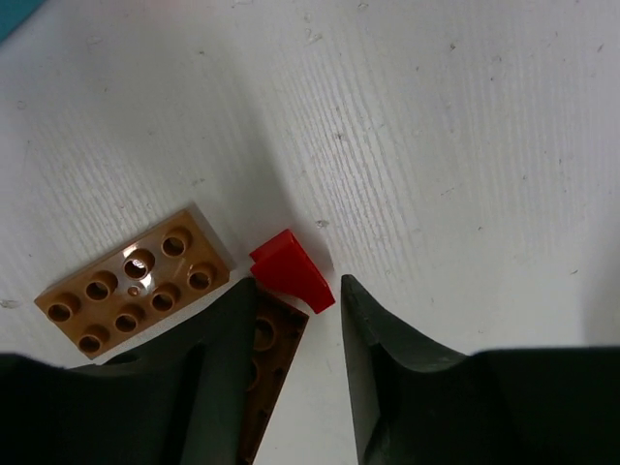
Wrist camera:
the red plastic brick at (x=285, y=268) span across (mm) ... 18
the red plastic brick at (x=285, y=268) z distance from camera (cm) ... 14.4
